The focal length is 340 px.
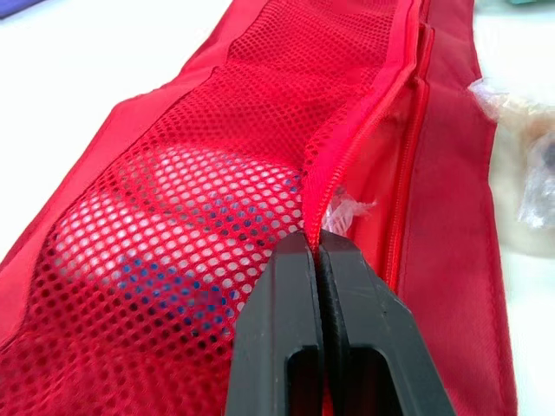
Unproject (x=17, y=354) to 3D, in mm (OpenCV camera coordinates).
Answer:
(-72, 41, 94)

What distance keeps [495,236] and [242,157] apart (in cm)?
10.3

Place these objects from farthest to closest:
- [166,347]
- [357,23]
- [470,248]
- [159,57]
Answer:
[159,57] → [357,23] → [470,248] → [166,347]

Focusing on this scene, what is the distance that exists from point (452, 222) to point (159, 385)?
115 mm

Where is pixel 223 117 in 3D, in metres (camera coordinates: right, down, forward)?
(-0.023, -0.040, 0.149)

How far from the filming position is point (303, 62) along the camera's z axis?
0.585 feet

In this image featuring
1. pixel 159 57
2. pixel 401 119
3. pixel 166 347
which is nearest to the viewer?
pixel 166 347

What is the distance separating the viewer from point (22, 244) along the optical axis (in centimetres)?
12.8

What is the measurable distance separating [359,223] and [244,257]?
0.165 feet

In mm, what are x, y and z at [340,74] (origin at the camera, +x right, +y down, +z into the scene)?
(32, -68, 172)

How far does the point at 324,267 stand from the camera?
0.073 metres

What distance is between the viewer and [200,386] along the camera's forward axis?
86mm

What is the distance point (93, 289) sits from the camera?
0.103 metres

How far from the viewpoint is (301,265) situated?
0.072 m

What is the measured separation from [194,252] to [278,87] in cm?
9.5

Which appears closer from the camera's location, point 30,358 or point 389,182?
point 30,358

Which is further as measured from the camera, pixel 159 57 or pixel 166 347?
pixel 159 57

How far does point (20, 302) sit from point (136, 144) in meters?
0.072

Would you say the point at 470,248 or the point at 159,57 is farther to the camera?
the point at 159,57

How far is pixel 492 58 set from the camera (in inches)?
8.26

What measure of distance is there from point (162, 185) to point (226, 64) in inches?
3.69

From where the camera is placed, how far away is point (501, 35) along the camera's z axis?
22.9 cm

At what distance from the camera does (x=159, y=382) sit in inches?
3.41
